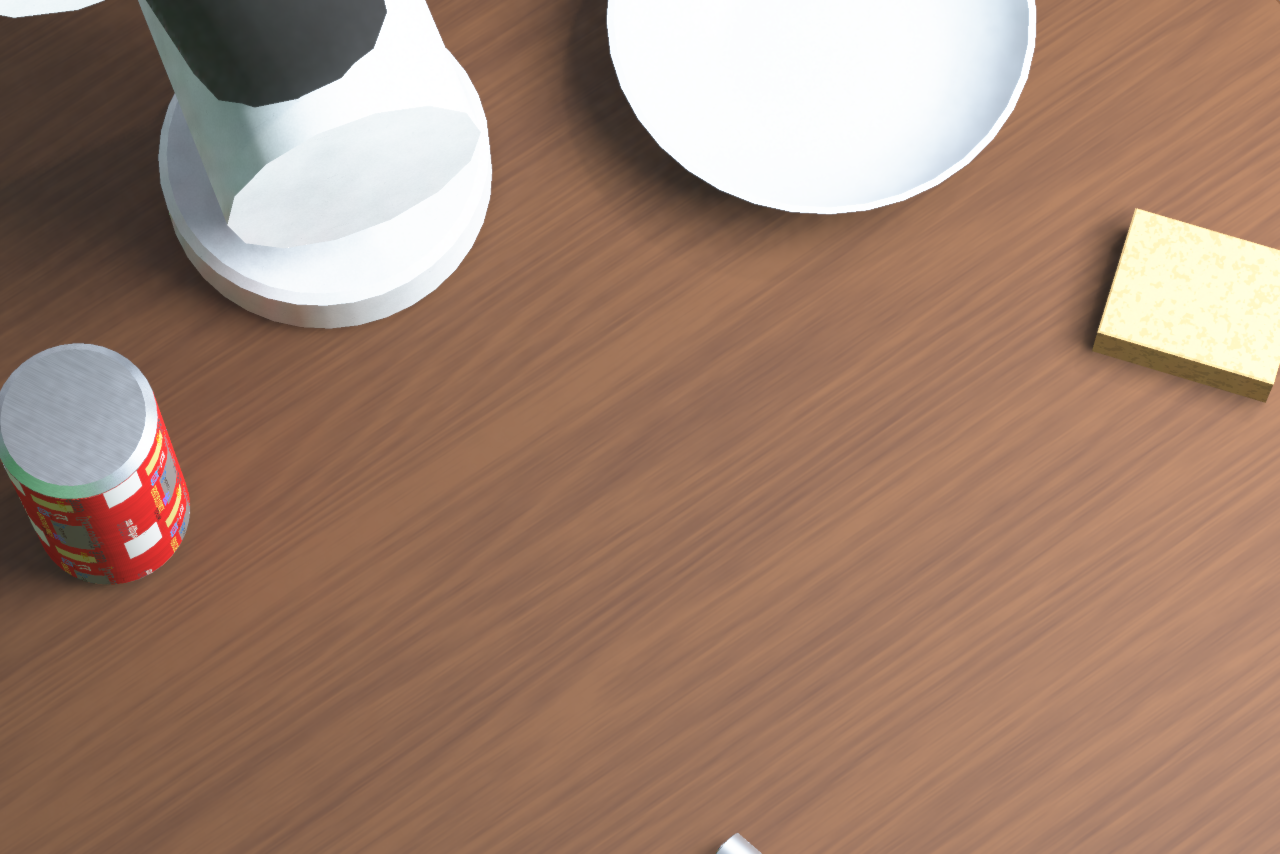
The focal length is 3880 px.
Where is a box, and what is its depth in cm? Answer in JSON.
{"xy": [1195, 306], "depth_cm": 166.2}
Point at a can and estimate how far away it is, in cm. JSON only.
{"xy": [93, 463], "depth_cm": 153.7}
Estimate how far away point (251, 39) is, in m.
1.467
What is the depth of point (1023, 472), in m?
1.663
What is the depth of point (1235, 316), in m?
1.661
